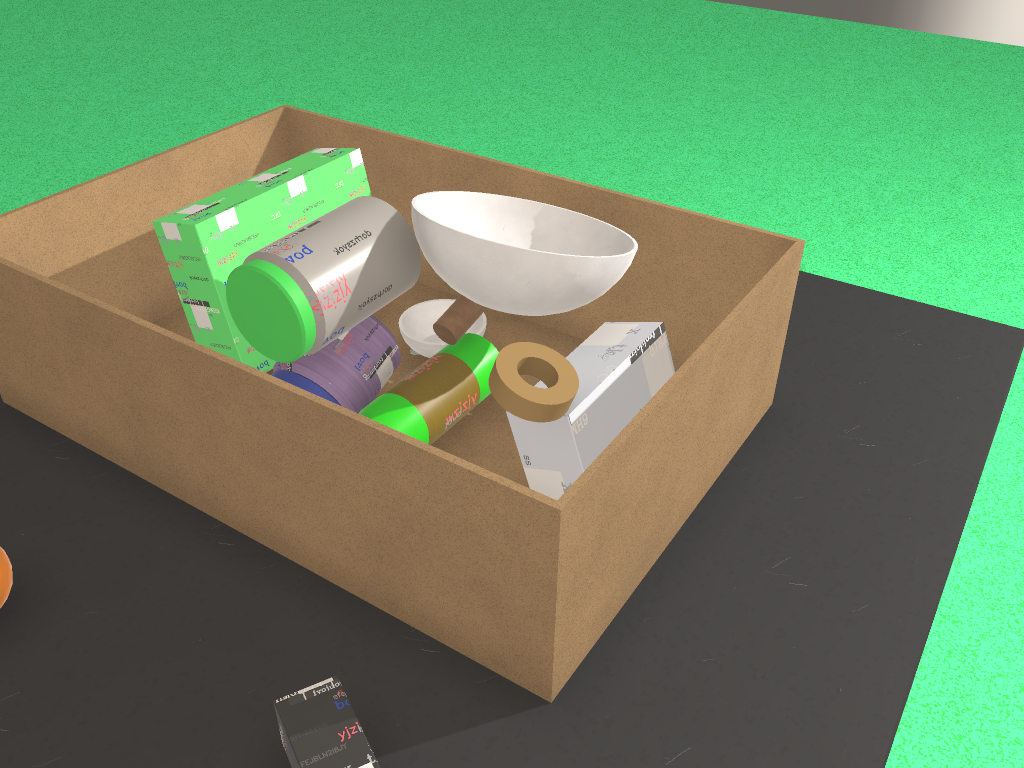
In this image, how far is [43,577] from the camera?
2.345 ft

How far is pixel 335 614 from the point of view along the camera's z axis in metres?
0.69

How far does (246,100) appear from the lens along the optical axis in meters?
3.63

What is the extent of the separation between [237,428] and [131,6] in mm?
4819

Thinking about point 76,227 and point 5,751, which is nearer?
point 5,751

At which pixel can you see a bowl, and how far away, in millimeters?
(515, 267), 724 millimeters

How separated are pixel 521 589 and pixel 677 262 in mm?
404

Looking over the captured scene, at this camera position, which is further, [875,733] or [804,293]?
[804,293]

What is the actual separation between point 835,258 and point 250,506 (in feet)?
7.28

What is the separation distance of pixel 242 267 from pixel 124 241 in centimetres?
29.8

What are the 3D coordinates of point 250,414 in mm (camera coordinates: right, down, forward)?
(-181, 21, 662)

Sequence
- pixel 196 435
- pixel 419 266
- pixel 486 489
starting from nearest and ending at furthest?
pixel 486 489
pixel 196 435
pixel 419 266

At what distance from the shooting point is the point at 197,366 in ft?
2.20

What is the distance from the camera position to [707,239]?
2.786ft

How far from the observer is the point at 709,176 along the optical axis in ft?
10.07

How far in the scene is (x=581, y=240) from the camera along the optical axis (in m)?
0.88

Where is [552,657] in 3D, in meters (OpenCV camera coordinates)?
(0.025, 0.172, 0.602)

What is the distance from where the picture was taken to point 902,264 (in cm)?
258.7
